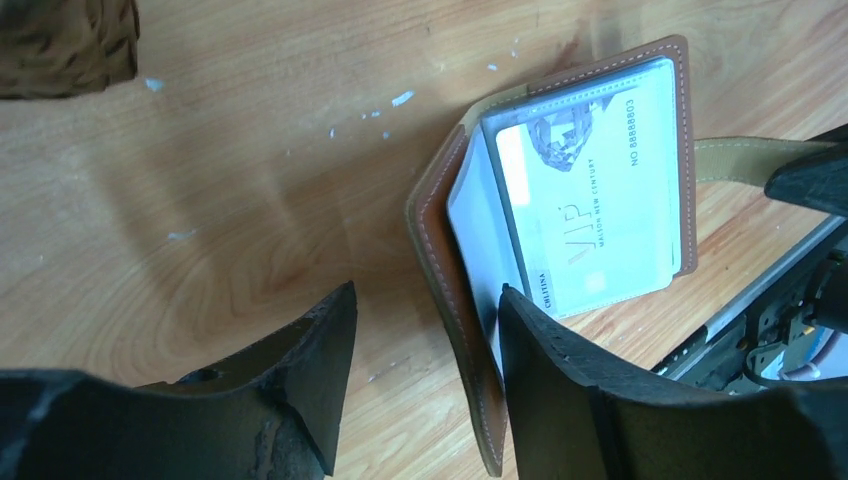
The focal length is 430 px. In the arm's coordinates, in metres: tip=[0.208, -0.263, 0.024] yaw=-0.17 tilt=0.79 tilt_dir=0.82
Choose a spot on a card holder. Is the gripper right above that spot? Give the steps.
Card holder: pixel (734, 159)
Spot straight below the gripper: (427, 294)
Gap right in the image: about 0.125 m
Gap up in the image: about 0.046 m
Image right, in the arm's axes = (cos(yaw), sin(yaw)) = (cos(-0.17), sin(-0.17)) = (0.986, -0.169)
Image up, in the arm's axes = (-sin(yaw), cos(yaw)) = (0.169, 0.986)
Move = gap right * image right + gap up * image up = 0.125 * (0.986, -0.169) + 0.046 * (0.169, 0.986) = (0.131, 0.024) m
New position = tip + move = (0.208, -0.263) + (0.131, 0.024) = (0.339, -0.239) m
Distance to move = sqrt(0.131^2 + 0.024^2) = 0.133 m
Lined up (within 0.02 m)? 0.133 >= 0.02, so no
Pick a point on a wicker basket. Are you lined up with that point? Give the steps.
Wicker basket: pixel (66, 69)
Spot straight below the gripper: (427, 294)
Gap right in the image: about -0.085 m
Gap up in the image: about 0.064 m
Image right, in the arm's axes = (cos(yaw), sin(yaw)) = (cos(-0.17), sin(-0.17)) = (0.986, -0.169)
Image up, in the arm's axes = (-sin(yaw), cos(yaw)) = (0.169, 0.986)
Move = gap right * image right + gap up * image up = -0.085 * (0.986, -0.169) + 0.064 * (0.169, 0.986) = (-0.073, 0.077) m
New position = tip + move = (0.208, -0.263) + (-0.073, 0.077) = (0.135, -0.186) m
Distance to move = sqrt((-0.073)^2 + 0.077^2) = 0.106 m
Lined up (within 0.02 m)? 0.106 >= 0.02, so no
